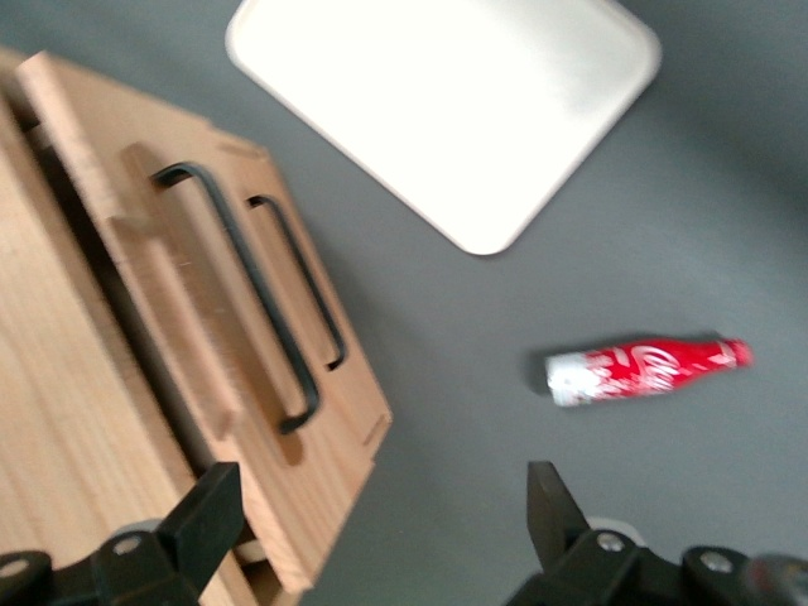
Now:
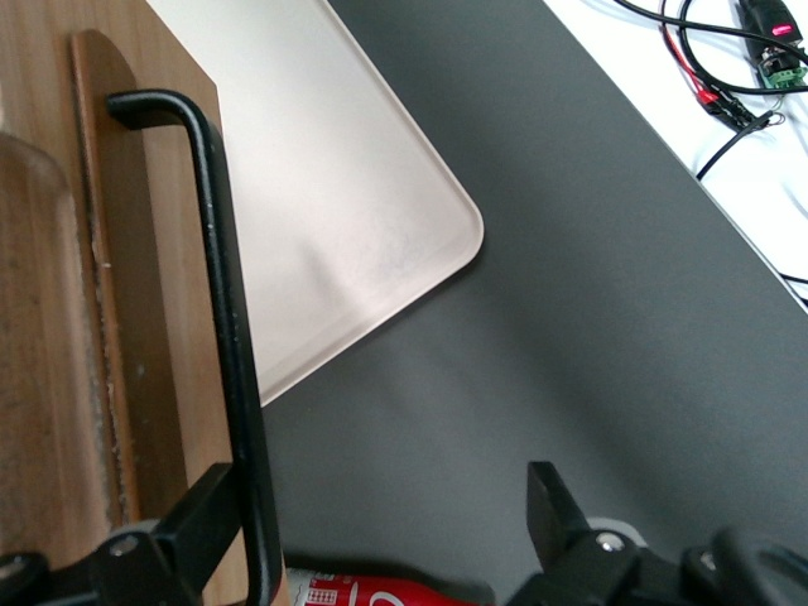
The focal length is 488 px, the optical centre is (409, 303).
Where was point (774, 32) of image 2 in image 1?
out of view
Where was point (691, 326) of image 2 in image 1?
out of view
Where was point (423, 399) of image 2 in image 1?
[631, 203]
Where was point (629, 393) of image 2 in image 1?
out of view
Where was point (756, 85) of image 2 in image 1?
out of view
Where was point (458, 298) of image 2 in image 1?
[641, 112]
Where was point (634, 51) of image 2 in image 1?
out of view
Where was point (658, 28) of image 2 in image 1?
out of view
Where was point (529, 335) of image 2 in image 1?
[710, 123]
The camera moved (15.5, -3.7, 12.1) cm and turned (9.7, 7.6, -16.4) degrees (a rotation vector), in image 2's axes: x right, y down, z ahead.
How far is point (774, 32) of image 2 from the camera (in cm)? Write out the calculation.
In image 1: out of view, so can't triangulate
Depth by eye ≈ 39.0 cm
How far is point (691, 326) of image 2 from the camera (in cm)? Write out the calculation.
In image 1: out of view, so can't triangulate
Depth by eye ≈ 39.3 cm
